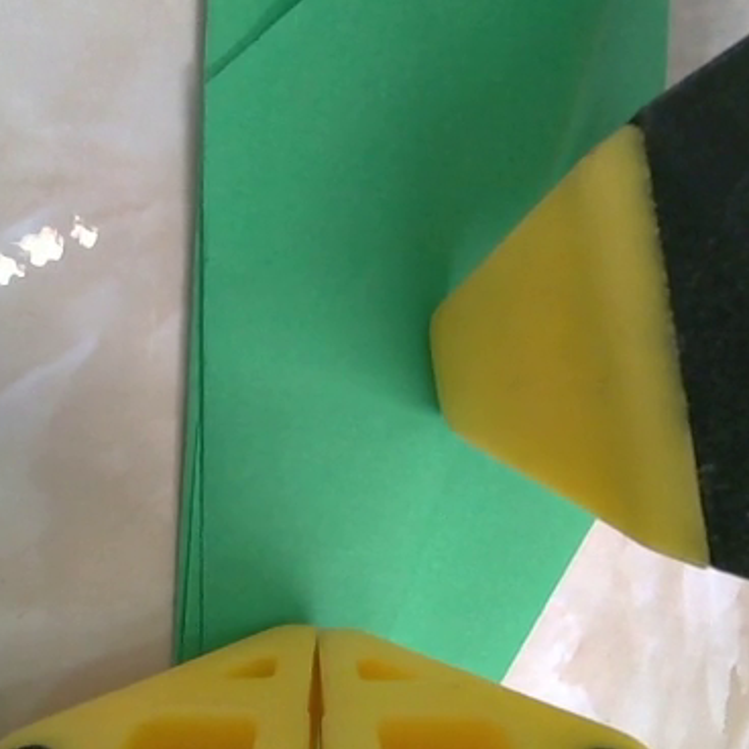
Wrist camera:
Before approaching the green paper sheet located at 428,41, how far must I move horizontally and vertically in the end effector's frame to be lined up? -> right 0.013 m, up 0.065 m
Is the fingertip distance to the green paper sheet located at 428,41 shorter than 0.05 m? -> no
